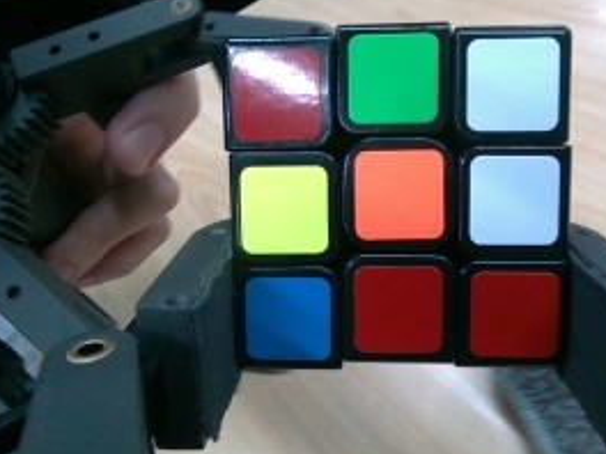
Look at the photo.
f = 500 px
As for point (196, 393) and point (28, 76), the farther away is point (28, 76).
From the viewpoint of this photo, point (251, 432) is 21.4cm away.
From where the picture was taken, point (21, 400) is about 11.1cm away.
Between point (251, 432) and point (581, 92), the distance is 25.9cm.
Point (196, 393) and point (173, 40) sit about 9.9cm from each other.
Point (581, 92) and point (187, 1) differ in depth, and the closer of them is point (187, 1).
